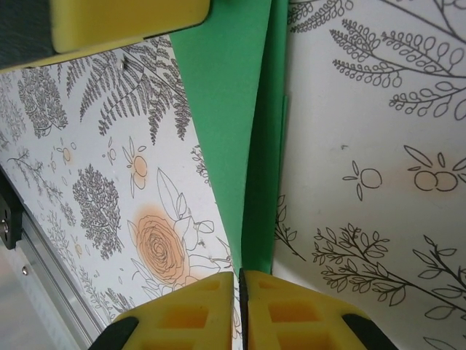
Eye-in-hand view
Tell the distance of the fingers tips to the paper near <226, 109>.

58 millimetres

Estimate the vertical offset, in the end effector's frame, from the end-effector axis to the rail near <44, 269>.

down 124 millimetres

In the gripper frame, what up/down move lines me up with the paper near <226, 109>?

up 51 millimetres

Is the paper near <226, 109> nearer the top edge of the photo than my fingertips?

yes

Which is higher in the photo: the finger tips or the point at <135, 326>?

the finger tips

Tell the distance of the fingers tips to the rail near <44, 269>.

260 millimetres

